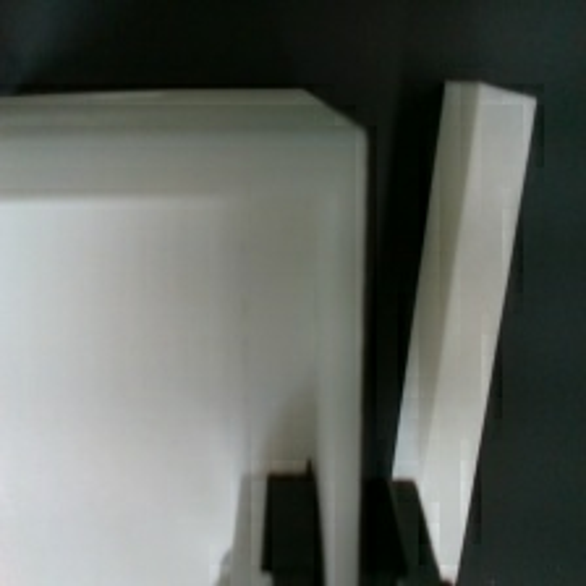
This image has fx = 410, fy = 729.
<question>does point (435, 32) exceed 12 inches in distance from the camera</question>
<answer>No</answer>
<question>Pick the nearer of point (412, 451) and point (490, 275).</question>
<answer>Point (490, 275)</answer>
<question>Is it more than 5 inches from the camera to point (359, 129)?</question>
<answer>Yes</answer>
<question>For my depth test, please say which of point (43, 95) and point (527, 419) is the farther object.</question>
<answer>Point (527, 419)</answer>
<question>Estimate depth: point (432, 506).</question>
<answer>6.4 inches</answer>
<question>distance point (359, 129) and point (490, 275)</question>
<answer>2.3 inches</answer>
<question>How far would I have to move to get from point (527, 419) to point (412, 451) in a straight line?</question>
<answer>2.4 inches</answer>
